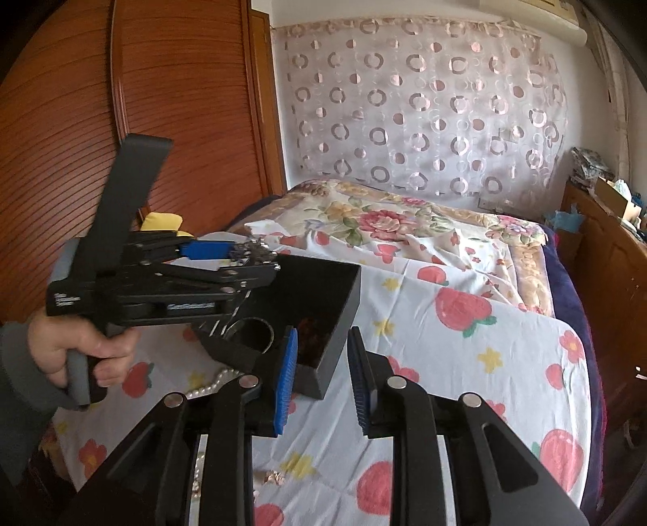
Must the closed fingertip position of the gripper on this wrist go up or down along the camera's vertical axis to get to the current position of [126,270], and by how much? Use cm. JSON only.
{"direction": "up", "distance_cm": 3.8}

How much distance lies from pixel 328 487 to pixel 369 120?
6.785 feet

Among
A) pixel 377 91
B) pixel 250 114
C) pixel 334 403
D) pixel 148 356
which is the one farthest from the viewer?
pixel 377 91

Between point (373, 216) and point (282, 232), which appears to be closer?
point (282, 232)

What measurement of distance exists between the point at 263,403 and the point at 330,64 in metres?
2.198

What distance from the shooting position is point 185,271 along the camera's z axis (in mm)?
142

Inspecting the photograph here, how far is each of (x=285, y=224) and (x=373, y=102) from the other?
134.5 cm

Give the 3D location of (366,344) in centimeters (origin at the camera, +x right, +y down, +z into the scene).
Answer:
(4.5, 7.2, 24.4)

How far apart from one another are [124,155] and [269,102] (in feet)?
7.259

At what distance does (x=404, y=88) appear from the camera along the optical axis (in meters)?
1.387

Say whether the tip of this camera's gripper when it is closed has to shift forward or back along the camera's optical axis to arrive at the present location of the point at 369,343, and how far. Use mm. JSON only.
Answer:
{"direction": "forward", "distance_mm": 115}

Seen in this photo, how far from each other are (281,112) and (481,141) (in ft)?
5.566

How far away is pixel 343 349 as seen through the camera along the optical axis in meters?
0.240

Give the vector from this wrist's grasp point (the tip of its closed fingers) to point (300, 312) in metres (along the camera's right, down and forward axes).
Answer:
(-0.026, 0.009, 0.155)

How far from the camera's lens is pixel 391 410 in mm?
68

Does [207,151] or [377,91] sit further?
[377,91]

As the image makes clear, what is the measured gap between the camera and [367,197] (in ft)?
4.053

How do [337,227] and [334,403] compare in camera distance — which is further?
[337,227]

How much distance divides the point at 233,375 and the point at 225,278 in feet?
0.394

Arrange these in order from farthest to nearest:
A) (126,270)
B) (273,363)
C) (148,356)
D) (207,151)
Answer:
(207,151), (148,356), (126,270), (273,363)

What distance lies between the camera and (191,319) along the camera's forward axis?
0.128 metres

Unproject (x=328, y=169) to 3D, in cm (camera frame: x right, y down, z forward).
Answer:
(5.1, -91.1, 207.3)

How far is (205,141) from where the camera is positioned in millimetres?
867

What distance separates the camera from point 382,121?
1.624 meters

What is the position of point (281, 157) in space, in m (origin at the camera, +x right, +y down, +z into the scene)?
(-0.384, -1.078, 2.136)

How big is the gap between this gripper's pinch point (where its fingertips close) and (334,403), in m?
0.101

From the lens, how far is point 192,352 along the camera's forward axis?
9.64 inches
